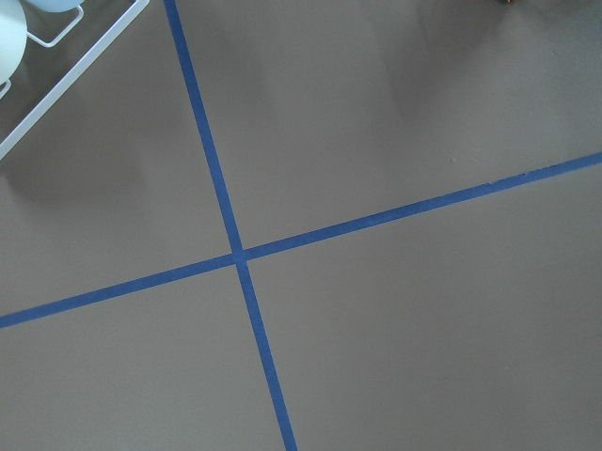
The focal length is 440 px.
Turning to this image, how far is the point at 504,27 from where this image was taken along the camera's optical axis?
1.286 ft

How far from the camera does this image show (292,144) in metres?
0.386

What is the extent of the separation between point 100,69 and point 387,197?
275mm

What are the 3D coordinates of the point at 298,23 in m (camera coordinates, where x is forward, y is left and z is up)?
(0.386, 0.002, 0.181)

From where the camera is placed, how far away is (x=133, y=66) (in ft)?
1.251

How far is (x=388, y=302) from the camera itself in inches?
15.31

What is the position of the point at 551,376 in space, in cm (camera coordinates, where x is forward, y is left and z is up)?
(39.4, -22.6, -13.4)

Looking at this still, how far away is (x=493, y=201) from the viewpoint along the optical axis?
39.1 cm

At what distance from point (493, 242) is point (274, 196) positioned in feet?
0.656

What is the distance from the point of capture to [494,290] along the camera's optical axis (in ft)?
1.285

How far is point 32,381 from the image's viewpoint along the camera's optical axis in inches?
14.91

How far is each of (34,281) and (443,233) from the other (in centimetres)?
36.1

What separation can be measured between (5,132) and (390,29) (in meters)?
0.348

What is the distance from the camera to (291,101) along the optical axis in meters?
0.386

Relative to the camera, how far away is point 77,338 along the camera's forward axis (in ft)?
1.246

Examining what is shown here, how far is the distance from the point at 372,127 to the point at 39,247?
1.012 ft

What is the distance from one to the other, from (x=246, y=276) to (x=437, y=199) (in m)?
0.183

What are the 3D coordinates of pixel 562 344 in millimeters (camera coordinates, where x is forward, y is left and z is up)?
(394, -235, -105)
